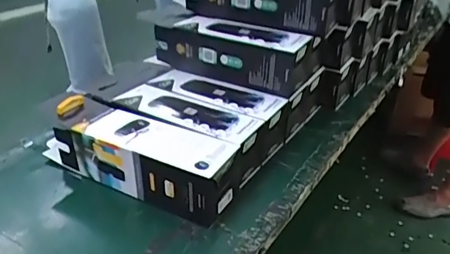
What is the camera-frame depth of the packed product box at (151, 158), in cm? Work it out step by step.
Edge pixels: (41, 109), (233, 177)
Actual size across the view ≈ 26.3 cm
Size in the image = √((233 − 41)² + (177 − 109)²) = 204 px
Focal length ≈ 470 px
Distance from the camera = focal length × actual size ÷ size in the image = 470 × 26.3 ÷ 204 = 60.6 cm
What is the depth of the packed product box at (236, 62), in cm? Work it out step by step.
Edge pixels: (155, 38), (316, 69)
Actual size across the view ≈ 26.1 cm
Size in the image = √((316 − 155)² + (69 − 38)²) = 164 px
Distance from the camera = focal length × actual size ÷ size in the image = 470 × 26.1 ÷ 164 = 74.8 cm
